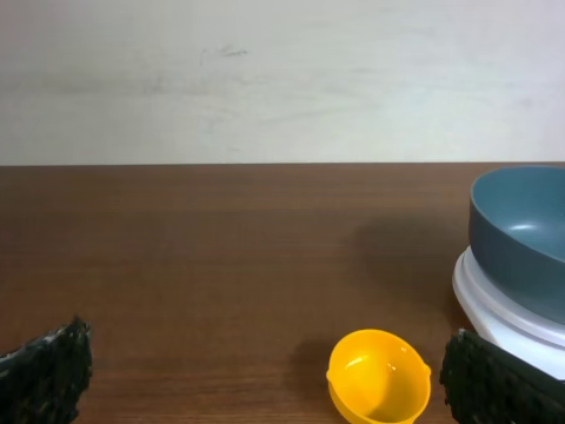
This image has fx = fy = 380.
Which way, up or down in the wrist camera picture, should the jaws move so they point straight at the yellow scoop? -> down
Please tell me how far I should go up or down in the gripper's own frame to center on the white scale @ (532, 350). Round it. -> down by 0.14 meters
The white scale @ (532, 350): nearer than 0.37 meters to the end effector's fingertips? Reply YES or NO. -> YES
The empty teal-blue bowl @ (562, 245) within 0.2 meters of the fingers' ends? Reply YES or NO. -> NO
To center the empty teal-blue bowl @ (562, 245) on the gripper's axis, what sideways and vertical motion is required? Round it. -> right by 0.27 meters, down by 0.11 meters
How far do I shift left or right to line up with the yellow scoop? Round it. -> right by 0.07 meters
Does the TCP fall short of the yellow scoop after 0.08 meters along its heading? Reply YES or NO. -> YES
